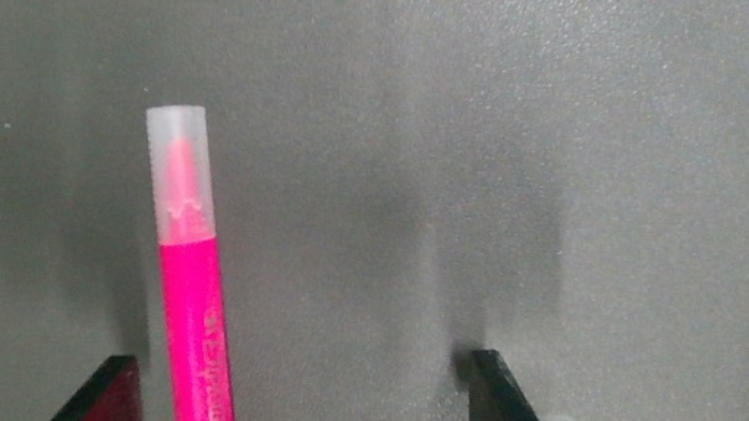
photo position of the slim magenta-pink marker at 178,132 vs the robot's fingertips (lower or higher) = Higher.
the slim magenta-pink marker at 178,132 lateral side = Left.
